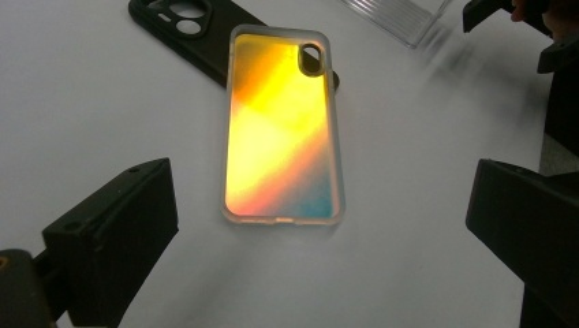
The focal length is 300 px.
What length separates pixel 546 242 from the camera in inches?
2.65

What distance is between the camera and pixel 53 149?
0.537 feet

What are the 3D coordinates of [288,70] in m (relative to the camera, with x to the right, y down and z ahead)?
(-0.001, -0.071, 0.225)

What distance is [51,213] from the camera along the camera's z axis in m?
0.15

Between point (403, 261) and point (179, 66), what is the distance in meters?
0.20

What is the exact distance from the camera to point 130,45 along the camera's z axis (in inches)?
8.46

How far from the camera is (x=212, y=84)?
0.22m

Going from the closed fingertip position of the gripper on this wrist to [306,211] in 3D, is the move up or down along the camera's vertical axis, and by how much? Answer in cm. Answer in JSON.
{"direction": "down", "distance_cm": 2.7}

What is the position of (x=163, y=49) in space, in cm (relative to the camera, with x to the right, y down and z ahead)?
(-9.5, -8.6, 22.1)

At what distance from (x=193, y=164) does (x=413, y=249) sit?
149 mm

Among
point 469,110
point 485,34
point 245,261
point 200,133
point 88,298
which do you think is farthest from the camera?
point 485,34

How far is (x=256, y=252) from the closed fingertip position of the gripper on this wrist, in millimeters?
76

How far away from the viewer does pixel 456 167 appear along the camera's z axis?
0.789 feet

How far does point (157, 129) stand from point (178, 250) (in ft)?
0.26

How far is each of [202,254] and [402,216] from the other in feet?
0.43

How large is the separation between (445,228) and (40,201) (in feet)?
0.80

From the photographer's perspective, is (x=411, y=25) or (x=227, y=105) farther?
(x=411, y=25)

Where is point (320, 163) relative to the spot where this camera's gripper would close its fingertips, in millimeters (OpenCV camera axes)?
(11, -3, 93)

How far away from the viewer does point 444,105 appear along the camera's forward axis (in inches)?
10.95

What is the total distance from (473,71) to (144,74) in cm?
32.6

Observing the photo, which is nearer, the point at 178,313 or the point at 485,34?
the point at 178,313

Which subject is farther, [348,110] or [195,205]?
[348,110]

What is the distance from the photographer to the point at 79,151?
0.17 m

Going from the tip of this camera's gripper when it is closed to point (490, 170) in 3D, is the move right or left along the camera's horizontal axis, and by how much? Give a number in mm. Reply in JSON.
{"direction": "right", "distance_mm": 46}

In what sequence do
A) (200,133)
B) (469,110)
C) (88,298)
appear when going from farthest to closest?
(469,110), (200,133), (88,298)

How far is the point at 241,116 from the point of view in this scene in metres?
0.20

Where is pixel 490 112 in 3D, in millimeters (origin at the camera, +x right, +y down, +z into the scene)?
(200, -51, 293)
